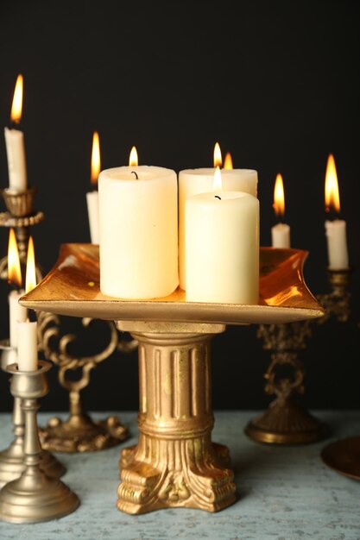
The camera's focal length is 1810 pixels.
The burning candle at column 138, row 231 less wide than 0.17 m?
yes
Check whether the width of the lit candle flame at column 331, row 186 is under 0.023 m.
yes
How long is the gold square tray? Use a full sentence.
The maximum extent of the gold square tray is roughly 0.27 m.
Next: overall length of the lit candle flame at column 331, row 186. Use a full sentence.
The actual length of the lit candle flame at column 331, row 186 is close to 0.05 m.
